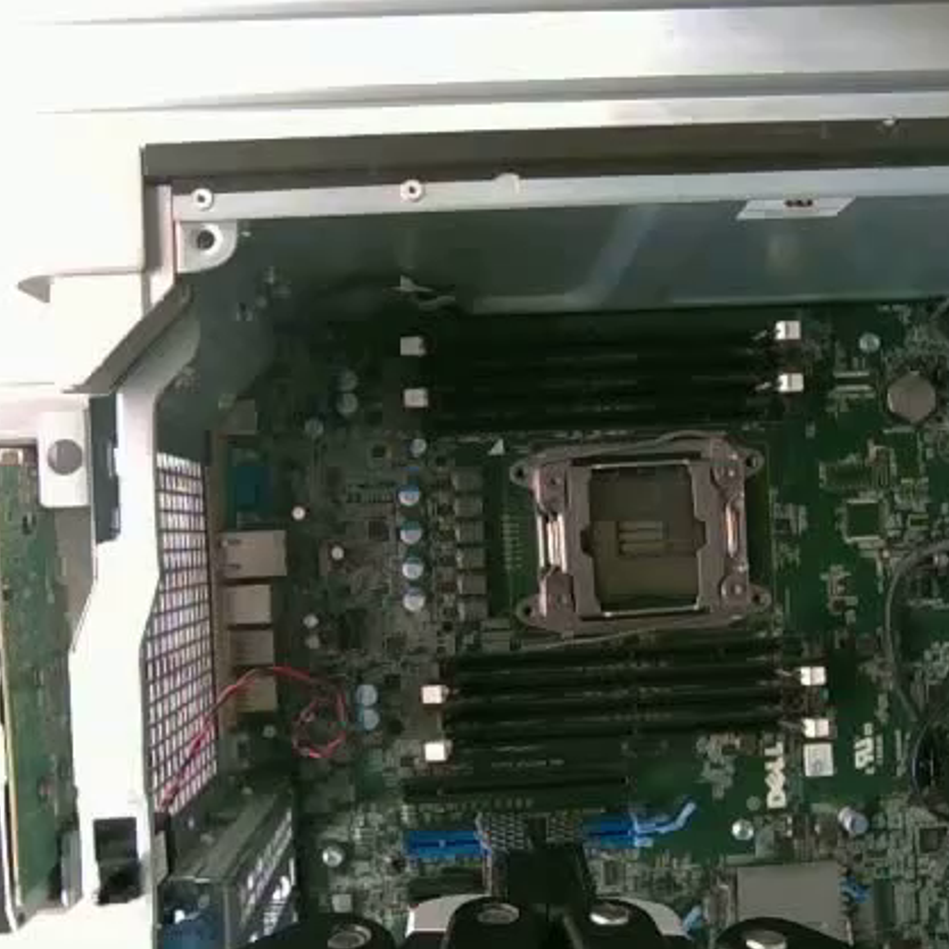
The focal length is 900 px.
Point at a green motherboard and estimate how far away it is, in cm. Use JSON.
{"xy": [711, 731], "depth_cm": 36.0}
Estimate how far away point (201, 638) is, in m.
0.310
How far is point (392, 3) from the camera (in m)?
0.386
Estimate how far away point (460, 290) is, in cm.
33.2
